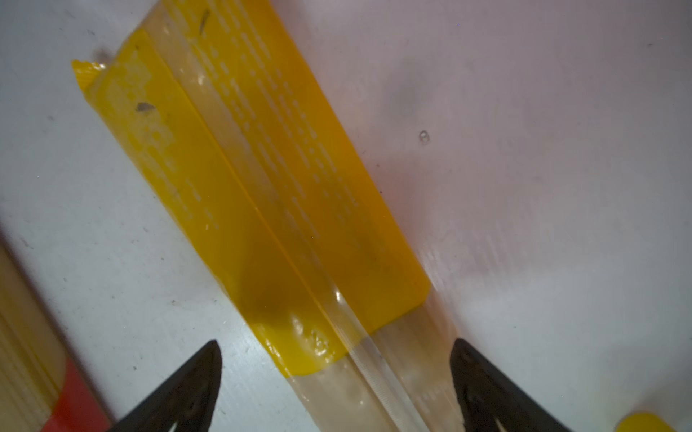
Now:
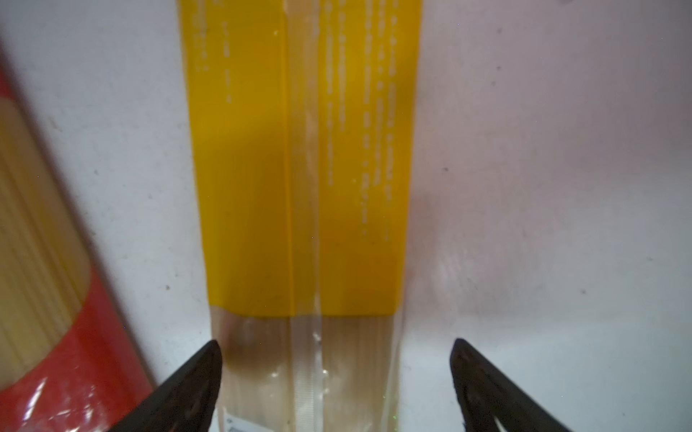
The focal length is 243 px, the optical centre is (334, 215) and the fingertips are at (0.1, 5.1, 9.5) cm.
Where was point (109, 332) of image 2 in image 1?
[85, 412]
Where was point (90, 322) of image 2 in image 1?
[67, 408]
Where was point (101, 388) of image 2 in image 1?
out of view
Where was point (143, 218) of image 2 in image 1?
[108, 314]
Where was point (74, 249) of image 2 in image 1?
[49, 345]
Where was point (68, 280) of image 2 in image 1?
[43, 372]
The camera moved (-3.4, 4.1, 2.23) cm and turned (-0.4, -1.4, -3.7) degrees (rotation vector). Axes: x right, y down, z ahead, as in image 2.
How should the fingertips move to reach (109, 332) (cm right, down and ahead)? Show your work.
Same point in image 1: (85, 412)
Lens distortion: small, but non-square pixels can throw off triangulation
Depth ≈ 12.1 cm
Right of the camera ≈ -11.3 cm
Down from the camera ≈ 5.4 cm
From the fingertips = (right, down, depth) − fingertips = (-11.3, 5.4, 12.1) − (0.1, 5.1, 9.5) = (-11.4, 0.3, 2.6) cm
If I closed now, would that point be between the fingertips? no
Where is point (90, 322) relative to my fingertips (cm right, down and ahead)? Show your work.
Same point in image 1: (67, 408)
Lens distortion: small, but non-square pixels can throw off triangulation
Depth ≈ 11.5 cm
Right of the camera ≈ -11.6 cm
Down from the camera ≈ 4.7 cm
From the fingertips = (right, down, depth) − fingertips = (-11.6, 4.7, 11.5) − (0.1, 5.1, 9.5) = (-11.7, -0.4, 2.0) cm
If I closed now, would that point be between the fingertips? no
